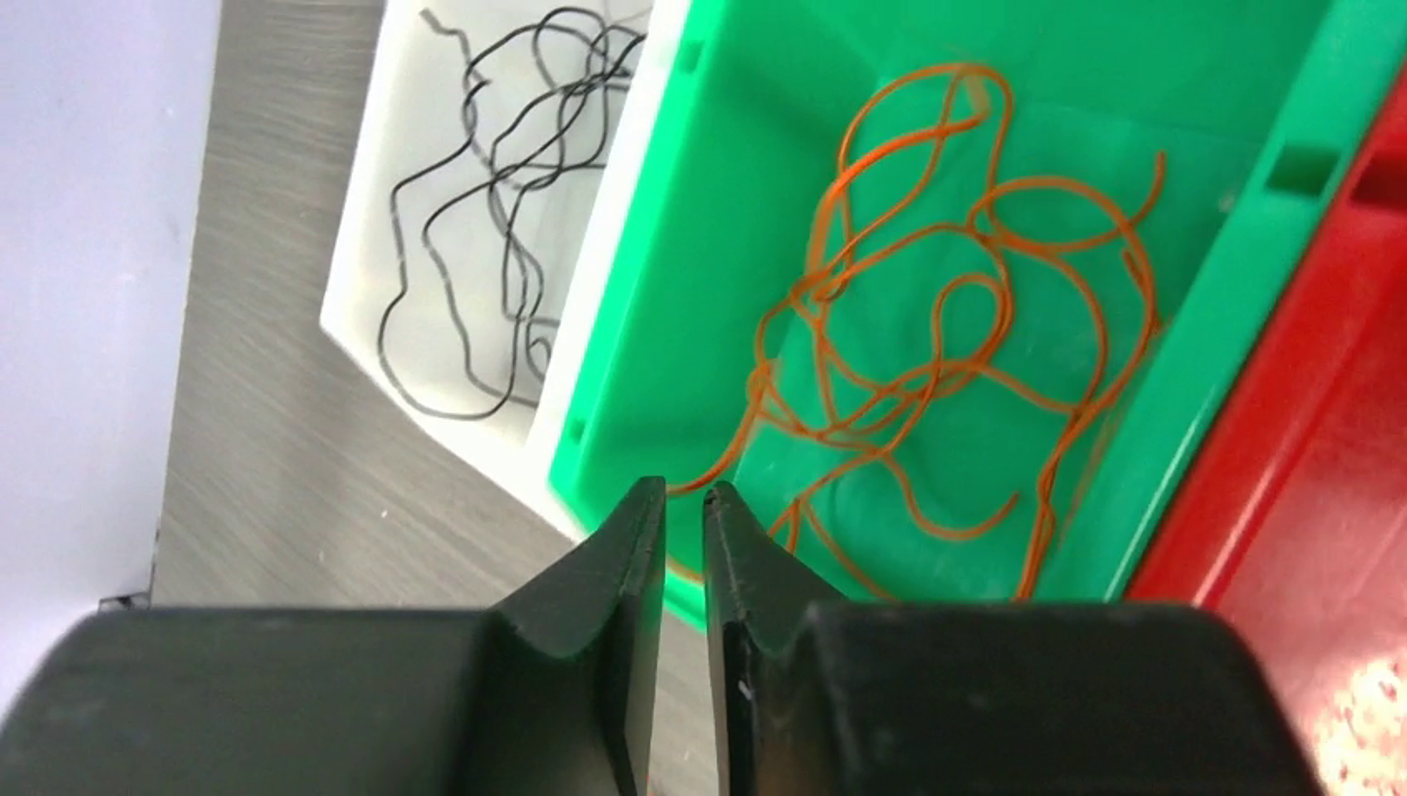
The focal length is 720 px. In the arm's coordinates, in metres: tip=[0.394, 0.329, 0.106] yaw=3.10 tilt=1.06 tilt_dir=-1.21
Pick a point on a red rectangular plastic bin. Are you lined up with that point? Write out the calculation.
Red rectangular plastic bin: pixel (1228, 564)
Where the gripper would land, going straight down: (841, 479)
Gap right in the picture ≈ 0.092 m
Gap up in the picture ≈ -0.008 m
Picture right, in the arm's axes = (cos(yaw), sin(yaw)) = (cos(3.10), sin(3.10)) = (-0.999, 0.042)
Picture up, in the arm's axes = (-sin(yaw), cos(yaw)) = (-0.042, -0.999)
Move = gap right · picture right + gap up · picture up = 0.092 · (-0.999, 0.042) + (-0.008) · (-0.042, -0.999) = (-0.092, 0.012) m
New position = tip + move = (0.394, 0.329) + (-0.092, 0.012) = (0.302, 0.341) m
Length of the move = √((-0.092)² + 0.012²) = 0.093 m
Lined up (within 0.02 m)? 0.093 ≥ 0.02, so no
